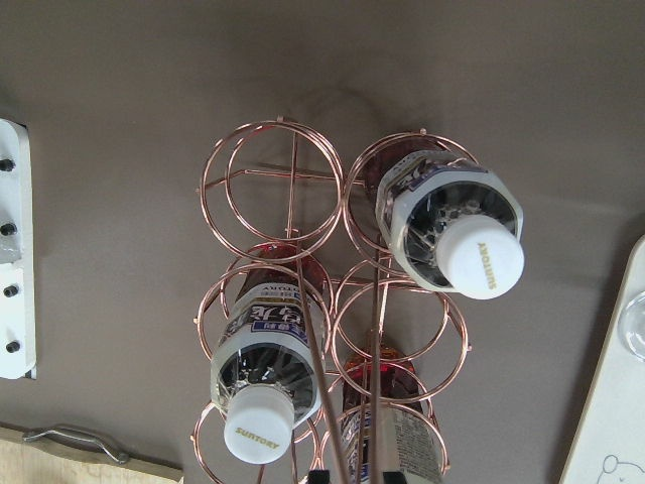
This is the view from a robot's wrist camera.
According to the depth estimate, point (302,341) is twenty-five centimetres from the camera.
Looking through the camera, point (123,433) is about forty-nine centimetres away.
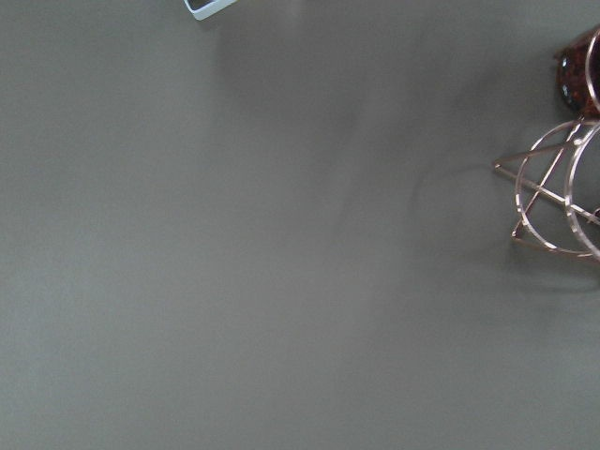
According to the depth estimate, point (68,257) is thirty-one centimetres from the camera.
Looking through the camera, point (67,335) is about thirty-one centimetres away.
